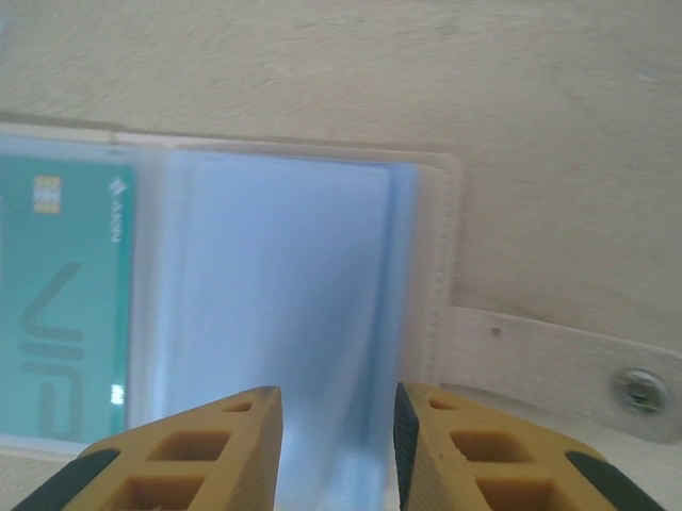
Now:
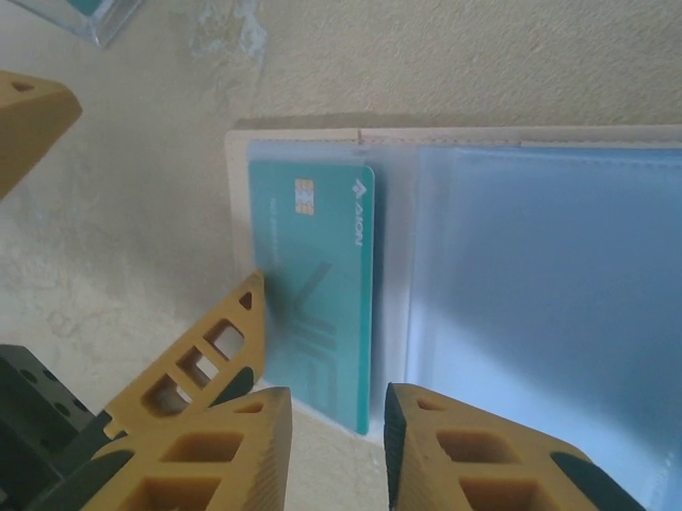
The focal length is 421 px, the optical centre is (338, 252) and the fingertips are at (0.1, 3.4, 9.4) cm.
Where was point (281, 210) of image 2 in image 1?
[12, 209]
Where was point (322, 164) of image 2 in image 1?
[72, 161]
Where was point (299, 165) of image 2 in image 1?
[43, 161]
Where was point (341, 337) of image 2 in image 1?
[91, 343]
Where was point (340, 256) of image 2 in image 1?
[91, 254]
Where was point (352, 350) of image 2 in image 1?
[104, 356]
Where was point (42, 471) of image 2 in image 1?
out of view
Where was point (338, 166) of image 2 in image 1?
[92, 164]
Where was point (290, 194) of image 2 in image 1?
[26, 192]
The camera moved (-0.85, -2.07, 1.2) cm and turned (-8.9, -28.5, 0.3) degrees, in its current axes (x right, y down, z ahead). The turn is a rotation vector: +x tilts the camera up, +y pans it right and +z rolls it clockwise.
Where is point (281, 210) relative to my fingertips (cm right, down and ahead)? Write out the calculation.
Match in image 1: (12, 209)
Lens distortion: small
Without the rotation = (12, 209) rotated by (8.9, 28.5, -0.3) degrees = (265, 157)
Disparity in y = 157 - 210 = -53 px
Pixels from centre = 157 - 252 = -95 px
Depth = (focal length * move down - pixels from centre * move ahead) / disparity = (421 * (-2.07) - (-95) * 1.2) / (-53) = (-871.47 - (-114)) / (-53) = -757.47 / (-53) = 14.3 cm
Right of the camera = (x - centre x) * depth / focal length = (281 - 338) * 14.3 / 421 = -1.9 cm
Down from the camera = (y - centre y) * depth / focal length = (210 - 252) * 14.3 / 421 = -1.4 cm
From the fingertips = (right, down, depth) - fingertips = (-1.9, -1.4, 14.3) - (0.1, 3.4, 9.4) = (-2.0, -4.8, 4.9) cm
Would the fingertips close on that exact spot? no
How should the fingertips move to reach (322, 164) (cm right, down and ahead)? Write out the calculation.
Match in image 1: (72, 161)
Lens distortion: small
Without the rotation = (72, 161) rotated by (8.9, 28.5, -0.3) degrees = (305, 110)
Disparity in y = 110 - 164 = -54 px
Pixels from centre = 110 - 252 = -142 px
Depth = (focal length * move down - pixels from centre * move ahead) / disparity = (421 * (-2.07) - (-142) * 1.2) / (-54) = (-871.47 - (-170.4)) / (-54) = -701.07 / (-54) = 13.0 cm
Right of the camera = (x - centre x) * depth / focal length = (322 - 338) * 13.0 / 421 = -0.5 cm
Down from the camera = (y - centre y) * depth / focal length = (164 - 252) * 13.0 / 421 = -2.7 cm
From the fingertips = (right, down, depth) - fingertips = (-0.5, -2.7, 13.0) - (0.1, 3.4, 9.4) = (-0.6, -6.1, 3.6) cm
Would the fingertips close on that exact spot? no
